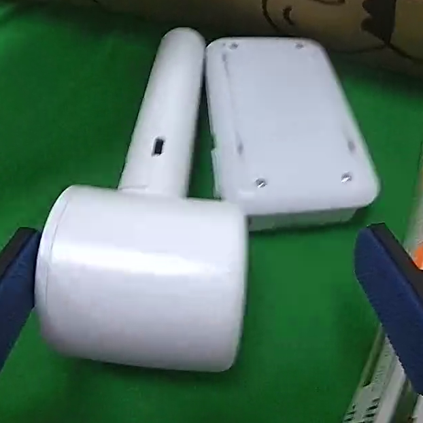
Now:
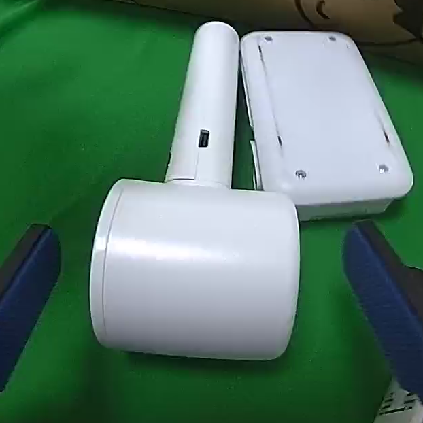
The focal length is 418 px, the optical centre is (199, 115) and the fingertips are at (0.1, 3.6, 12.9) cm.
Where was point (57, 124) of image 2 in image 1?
[23, 131]
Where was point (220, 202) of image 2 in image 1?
[167, 212]
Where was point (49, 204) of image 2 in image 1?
[13, 209]
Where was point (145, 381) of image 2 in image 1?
[105, 390]
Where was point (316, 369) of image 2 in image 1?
[273, 381]
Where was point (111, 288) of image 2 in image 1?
[57, 296]
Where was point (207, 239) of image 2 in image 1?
[154, 249]
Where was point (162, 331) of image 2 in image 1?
[115, 340]
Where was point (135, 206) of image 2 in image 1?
[82, 214]
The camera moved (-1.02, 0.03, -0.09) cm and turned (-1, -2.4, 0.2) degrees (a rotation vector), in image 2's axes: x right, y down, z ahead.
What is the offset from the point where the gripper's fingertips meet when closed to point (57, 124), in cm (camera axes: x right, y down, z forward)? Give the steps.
Same point in image 1: (23, 131)
Lens distortion: too large to triangulate
Estimated depth ≈ 21.7 cm
Right of the camera ≈ -7.7 cm
Down from the camera ≈ 0.5 cm
From the fingertips = (right, down, depth) − fingertips = (-7.7, 0.5, 21.7) − (0.1, 3.6, 12.9) = (-7.8, -3.1, 8.8) cm
Between the fingers? no
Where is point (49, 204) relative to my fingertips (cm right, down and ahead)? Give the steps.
Same point in image 1: (13, 209)
Lens distortion: too large to triangulate
Estimated depth ≈ 19.0 cm
Right of the camera ≈ -7.3 cm
Down from the camera ≈ 4.3 cm
From the fingertips = (right, down, depth) − fingertips = (-7.3, 4.3, 19.0) − (0.1, 3.6, 12.9) = (-7.4, 0.7, 6.1) cm
Between the fingers? no
